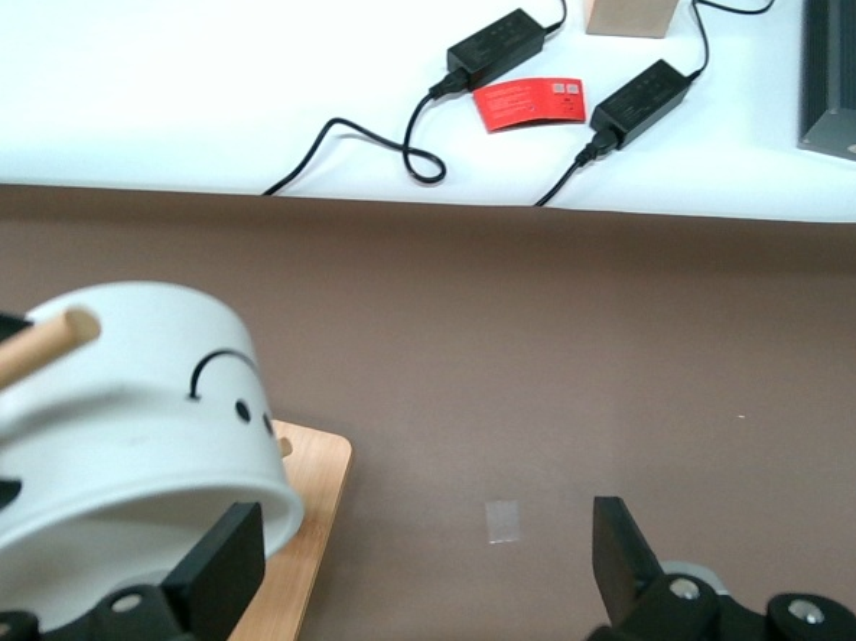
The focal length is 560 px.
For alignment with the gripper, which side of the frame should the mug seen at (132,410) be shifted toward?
right

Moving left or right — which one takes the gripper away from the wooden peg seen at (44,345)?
right

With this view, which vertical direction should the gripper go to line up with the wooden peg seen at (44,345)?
up

